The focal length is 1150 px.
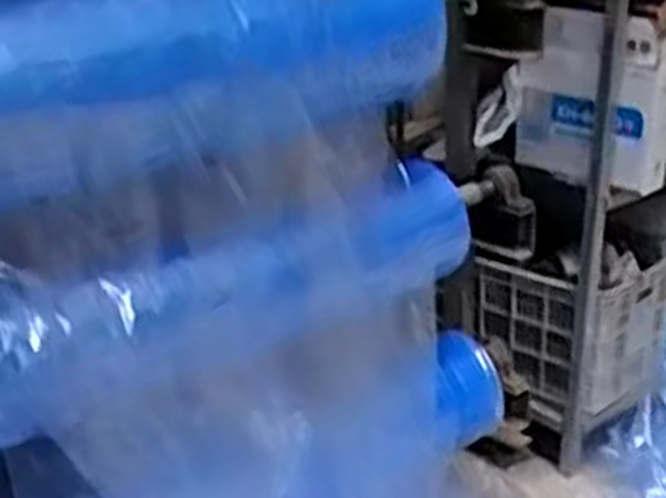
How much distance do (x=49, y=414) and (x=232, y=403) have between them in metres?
0.298

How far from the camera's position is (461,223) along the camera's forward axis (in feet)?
6.844

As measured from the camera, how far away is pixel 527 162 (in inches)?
95.28

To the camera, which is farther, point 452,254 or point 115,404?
point 452,254

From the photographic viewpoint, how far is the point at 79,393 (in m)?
1.632

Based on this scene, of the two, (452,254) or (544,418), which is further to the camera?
(544,418)

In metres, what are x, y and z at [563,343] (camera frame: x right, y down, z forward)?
(0.527, 0.217, 2.629)

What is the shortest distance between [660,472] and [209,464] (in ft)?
3.352

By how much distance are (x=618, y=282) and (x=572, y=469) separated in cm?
44.1

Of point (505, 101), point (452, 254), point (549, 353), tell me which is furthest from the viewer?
point (549, 353)

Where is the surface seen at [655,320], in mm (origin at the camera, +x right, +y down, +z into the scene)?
(710, 157, 2530)

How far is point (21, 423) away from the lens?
1.597 meters

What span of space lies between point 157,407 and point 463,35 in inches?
39.42

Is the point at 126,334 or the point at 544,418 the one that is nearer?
the point at 126,334

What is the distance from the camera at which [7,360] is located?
1.567 m

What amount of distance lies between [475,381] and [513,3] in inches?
29.29

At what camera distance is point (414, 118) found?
255.3 cm

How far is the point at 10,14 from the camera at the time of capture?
4.721ft

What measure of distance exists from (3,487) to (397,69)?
0.897 meters

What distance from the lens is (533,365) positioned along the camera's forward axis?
2636 mm

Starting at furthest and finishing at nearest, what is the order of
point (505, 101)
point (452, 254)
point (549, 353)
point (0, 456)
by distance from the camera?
1. point (549, 353)
2. point (505, 101)
3. point (452, 254)
4. point (0, 456)

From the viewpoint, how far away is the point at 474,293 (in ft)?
8.283

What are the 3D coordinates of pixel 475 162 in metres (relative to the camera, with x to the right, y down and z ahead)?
(0.299, -0.182, 2.427)
